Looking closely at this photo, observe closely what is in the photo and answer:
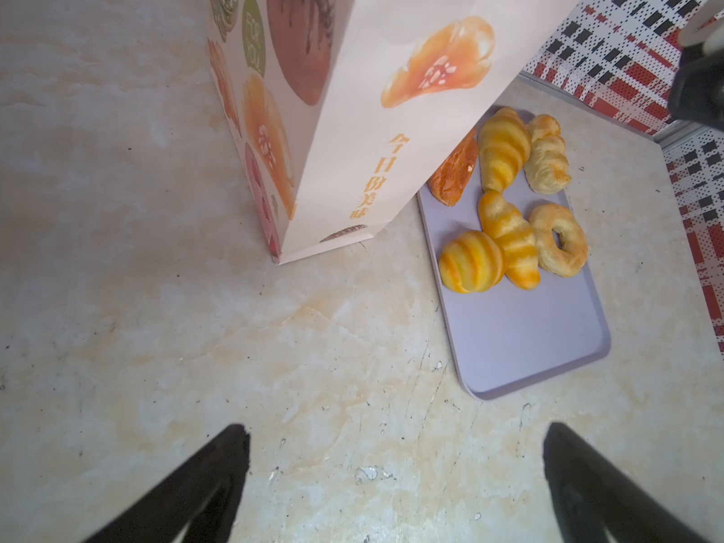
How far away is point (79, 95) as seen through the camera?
0.975 feet

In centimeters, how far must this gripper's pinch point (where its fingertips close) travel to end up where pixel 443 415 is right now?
25.4

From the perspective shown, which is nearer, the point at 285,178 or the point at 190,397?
the point at 285,178

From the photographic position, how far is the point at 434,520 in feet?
0.947

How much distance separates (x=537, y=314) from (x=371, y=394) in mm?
248

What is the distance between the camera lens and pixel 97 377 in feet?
0.823

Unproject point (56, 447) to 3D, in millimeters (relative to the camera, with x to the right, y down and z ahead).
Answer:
(-206, 112, 235)

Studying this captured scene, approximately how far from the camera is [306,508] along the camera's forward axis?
26.4 centimetres

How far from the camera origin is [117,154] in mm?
294

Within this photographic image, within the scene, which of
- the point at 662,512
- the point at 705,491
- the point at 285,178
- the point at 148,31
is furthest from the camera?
the point at 705,491

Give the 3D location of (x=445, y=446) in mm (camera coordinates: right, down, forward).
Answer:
(87, 169, 309)

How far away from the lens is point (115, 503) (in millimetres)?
236

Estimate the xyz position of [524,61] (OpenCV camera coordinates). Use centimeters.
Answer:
(8.2, -9.9, 14.4)

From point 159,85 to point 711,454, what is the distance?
87.3cm

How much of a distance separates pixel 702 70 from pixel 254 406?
35.1 centimetres

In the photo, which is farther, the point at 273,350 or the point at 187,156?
the point at 187,156

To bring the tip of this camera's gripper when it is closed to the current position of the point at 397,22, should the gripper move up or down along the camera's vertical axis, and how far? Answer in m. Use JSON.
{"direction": "up", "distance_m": 0.128}

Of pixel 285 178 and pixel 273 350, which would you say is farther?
pixel 273 350

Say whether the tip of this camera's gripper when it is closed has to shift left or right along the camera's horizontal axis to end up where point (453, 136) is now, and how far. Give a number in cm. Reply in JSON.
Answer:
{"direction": "right", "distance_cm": 5.0}

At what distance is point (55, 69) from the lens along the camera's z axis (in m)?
0.297

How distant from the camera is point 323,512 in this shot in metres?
0.266

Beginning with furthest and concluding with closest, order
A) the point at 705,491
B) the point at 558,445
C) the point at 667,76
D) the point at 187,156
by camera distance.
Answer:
the point at 667,76
the point at 705,491
the point at 187,156
the point at 558,445

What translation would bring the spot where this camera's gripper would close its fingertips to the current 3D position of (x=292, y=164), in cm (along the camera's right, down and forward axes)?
(-4.8, -10.7, 8.4)

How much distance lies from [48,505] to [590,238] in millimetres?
658

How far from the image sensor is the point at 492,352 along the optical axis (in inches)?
13.83

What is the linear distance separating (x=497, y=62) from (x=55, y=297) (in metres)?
0.334

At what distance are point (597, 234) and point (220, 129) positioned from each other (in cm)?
56.3
